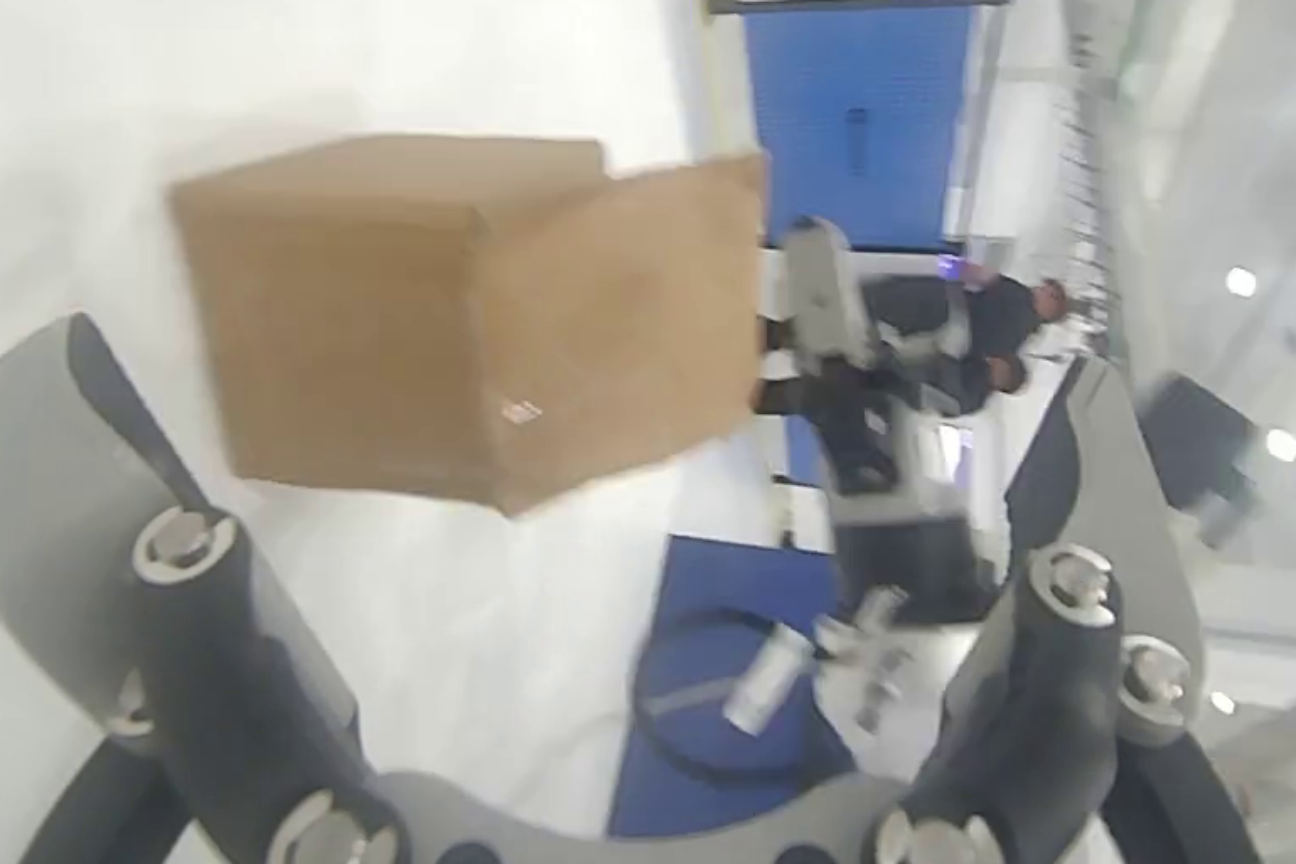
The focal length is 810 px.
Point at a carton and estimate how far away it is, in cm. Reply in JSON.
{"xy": [457, 324], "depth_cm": 16.7}
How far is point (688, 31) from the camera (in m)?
3.168
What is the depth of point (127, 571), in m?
0.082
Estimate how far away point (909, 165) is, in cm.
379.9
